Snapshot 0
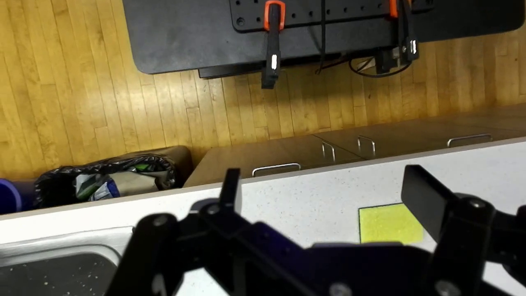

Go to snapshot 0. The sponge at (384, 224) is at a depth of 551 millimeters.
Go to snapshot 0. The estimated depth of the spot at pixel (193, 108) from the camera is 1285 millimeters.
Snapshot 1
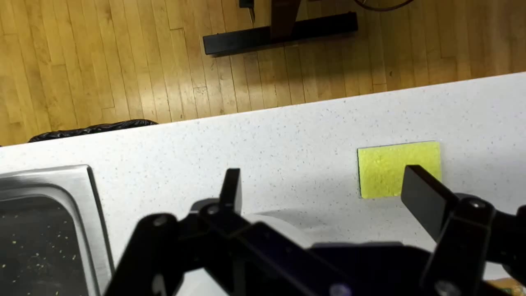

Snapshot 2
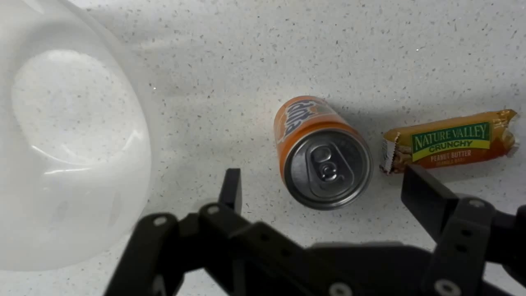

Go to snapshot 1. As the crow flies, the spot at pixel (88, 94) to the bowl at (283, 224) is 1142 millimeters.
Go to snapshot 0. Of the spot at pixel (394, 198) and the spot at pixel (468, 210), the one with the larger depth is the spot at pixel (394, 198).
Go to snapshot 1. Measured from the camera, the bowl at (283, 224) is 448 millimeters away.
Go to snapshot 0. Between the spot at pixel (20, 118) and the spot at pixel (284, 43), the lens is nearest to the spot at pixel (284, 43).
